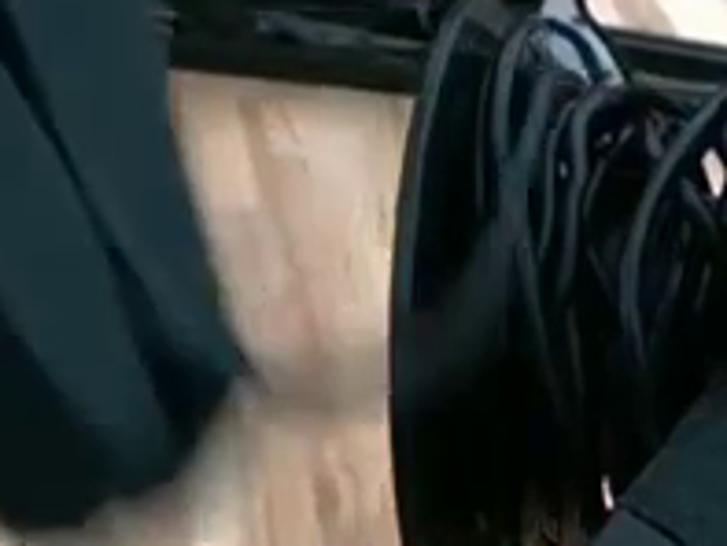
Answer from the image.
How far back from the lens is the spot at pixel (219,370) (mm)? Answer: 96mm.
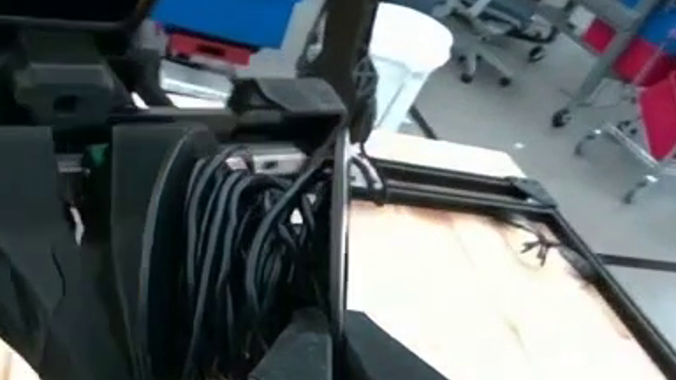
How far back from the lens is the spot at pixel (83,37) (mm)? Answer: 135mm.
